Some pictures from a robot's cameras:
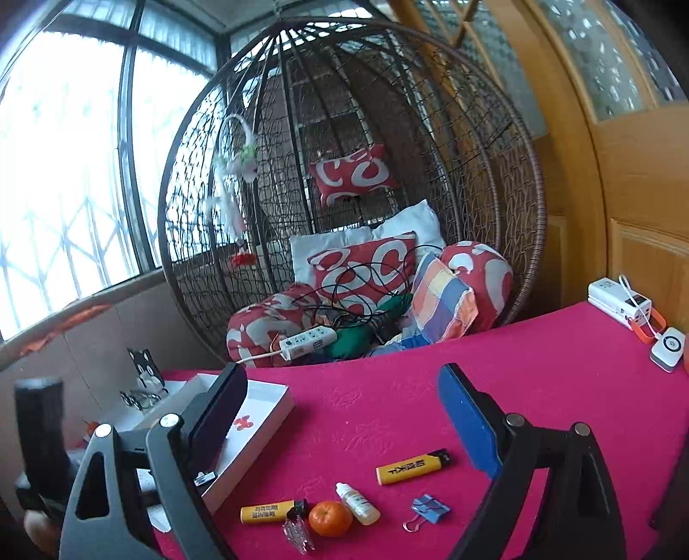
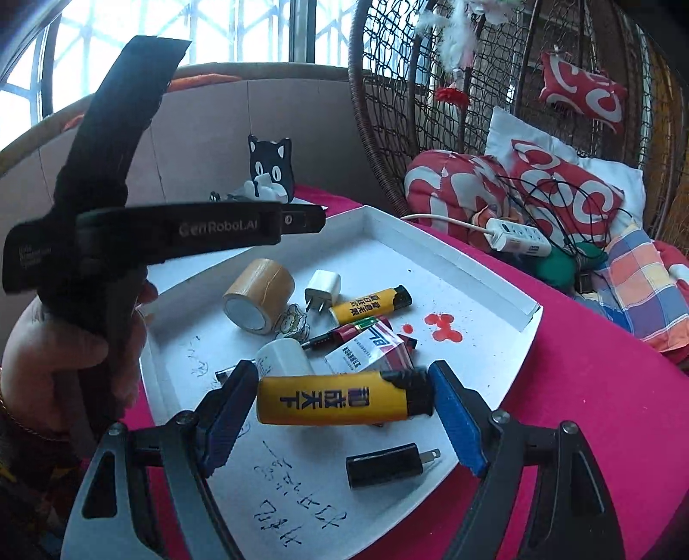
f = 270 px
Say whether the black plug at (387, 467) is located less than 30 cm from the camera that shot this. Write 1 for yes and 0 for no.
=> 1
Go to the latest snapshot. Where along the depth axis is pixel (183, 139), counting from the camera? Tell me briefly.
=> Roughly 33.6 cm.
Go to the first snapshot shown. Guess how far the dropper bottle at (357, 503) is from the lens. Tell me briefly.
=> 19.6 cm.
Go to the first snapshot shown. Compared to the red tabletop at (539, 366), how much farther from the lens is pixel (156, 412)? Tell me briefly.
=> 7.7 cm behind.
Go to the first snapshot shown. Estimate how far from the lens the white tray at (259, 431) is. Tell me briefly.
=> 31.2 cm, roughly.
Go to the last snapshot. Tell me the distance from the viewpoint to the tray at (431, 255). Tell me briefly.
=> Its depth is about 29.3 cm.
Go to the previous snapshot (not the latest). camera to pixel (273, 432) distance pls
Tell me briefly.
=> Around 34.1 cm.
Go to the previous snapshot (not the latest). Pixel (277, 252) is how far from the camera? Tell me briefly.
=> Estimated at 102.3 cm.
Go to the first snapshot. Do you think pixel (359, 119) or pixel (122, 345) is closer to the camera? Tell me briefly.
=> Pixel (122, 345) sits closer.
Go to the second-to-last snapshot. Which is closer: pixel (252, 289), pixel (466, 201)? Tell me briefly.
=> I'd say pixel (466, 201).
